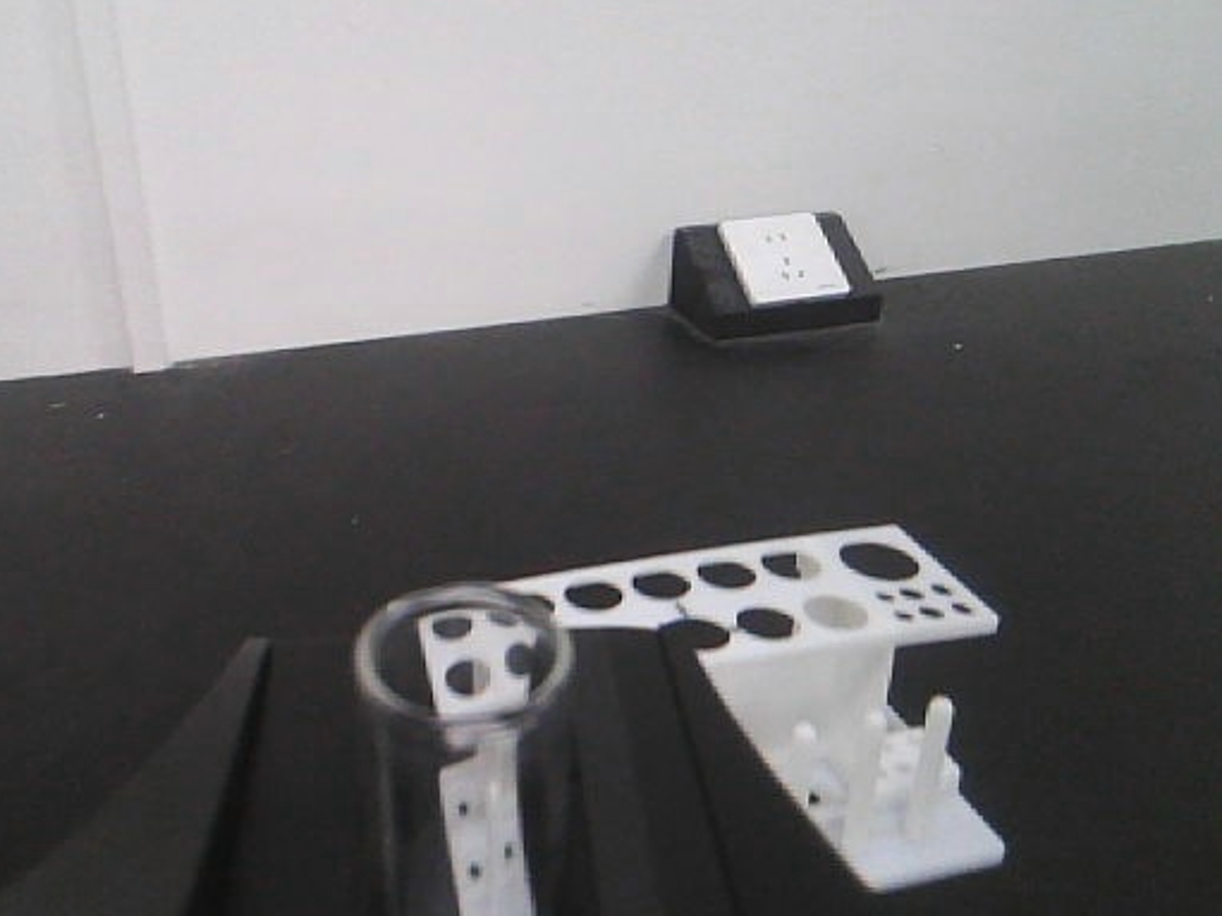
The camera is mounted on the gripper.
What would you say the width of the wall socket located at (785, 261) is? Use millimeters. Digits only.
87
